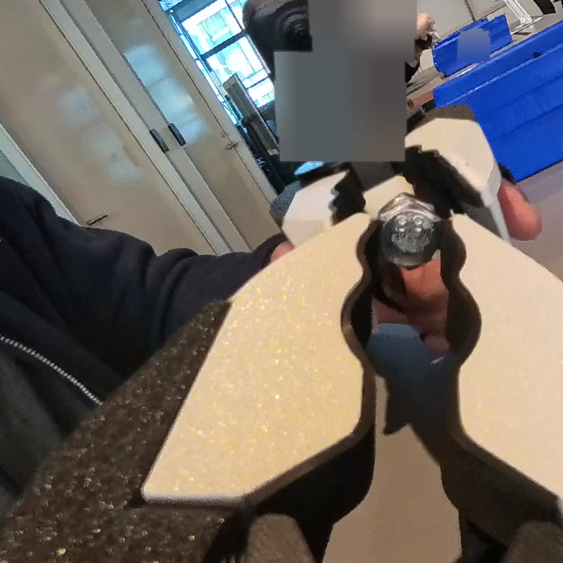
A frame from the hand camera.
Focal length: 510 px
Operator: How much deeper does the surface at (282,246) sit in the image than the hex bolt located at (408,234)? Reply in plain English.
Robot: It's 20.3 cm farther away.
Operator: Which of the surface at (199,160) and the surface at (330,195) is at the greater distance from the camera? Reply in plain English.
Robot: Looks like the surface at (199,160).
Operator: distance from camera to the surface at (34,89)? Reply in plain English.
Robot: 284.7 cm, roughly.
Operator: What's the depth of the surface at (512,388) in this frame? Reply in plain English.
Robot: It's about 7.4 cm away.
Operator: So how far is the surface at (330,195) from the surface at (551,171)? Reply in plain English.
Robot: About 35.8 cm.
Operator: Depth of the surface at (551,171) from the viewer? Reply in plain English.
Robot: Maybe 44.5 cm.
Operator: What's the depth to the surface at (231,205)? Reply in plain English.
Robot: 397.2 cm or so.
